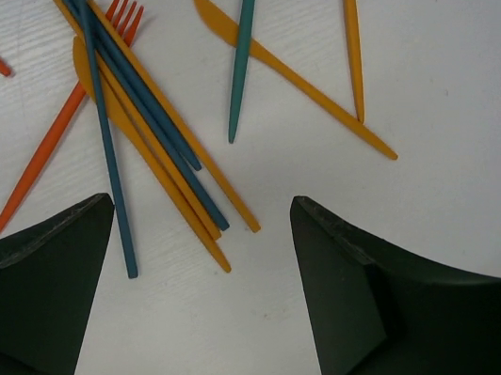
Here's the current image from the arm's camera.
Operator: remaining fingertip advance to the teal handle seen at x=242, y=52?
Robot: Still 12.6 cm.
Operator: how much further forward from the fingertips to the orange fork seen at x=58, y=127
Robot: 8.1 cm more.
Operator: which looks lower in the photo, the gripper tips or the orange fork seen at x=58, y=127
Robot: The gripper tips are lower in the photo.
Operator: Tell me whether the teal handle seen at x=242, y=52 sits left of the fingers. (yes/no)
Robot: no
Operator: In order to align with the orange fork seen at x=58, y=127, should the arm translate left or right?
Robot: I'd say left.
